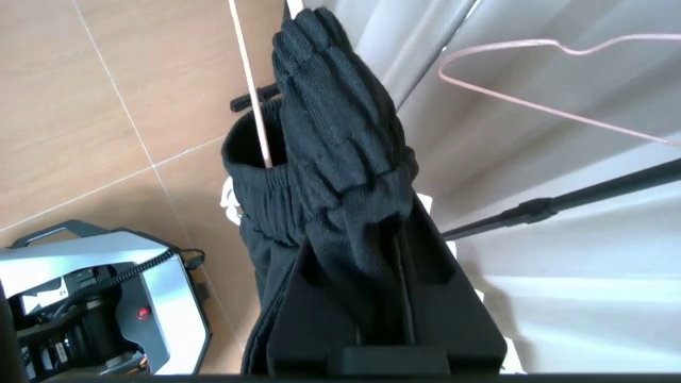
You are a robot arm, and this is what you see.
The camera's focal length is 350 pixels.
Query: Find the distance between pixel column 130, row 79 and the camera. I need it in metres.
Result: Estimated at 1.238 metres.
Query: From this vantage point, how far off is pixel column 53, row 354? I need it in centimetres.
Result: I'd estimate 76.9 centimetres.
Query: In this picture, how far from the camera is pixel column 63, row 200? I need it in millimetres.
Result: Somewhere near 1080 millimetres.
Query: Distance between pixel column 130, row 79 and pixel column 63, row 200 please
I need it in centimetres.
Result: 48.0 centimetres or so.
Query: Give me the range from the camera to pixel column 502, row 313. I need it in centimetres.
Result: Approximately 122.8 centimetres.
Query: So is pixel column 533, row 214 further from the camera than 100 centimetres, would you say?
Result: no
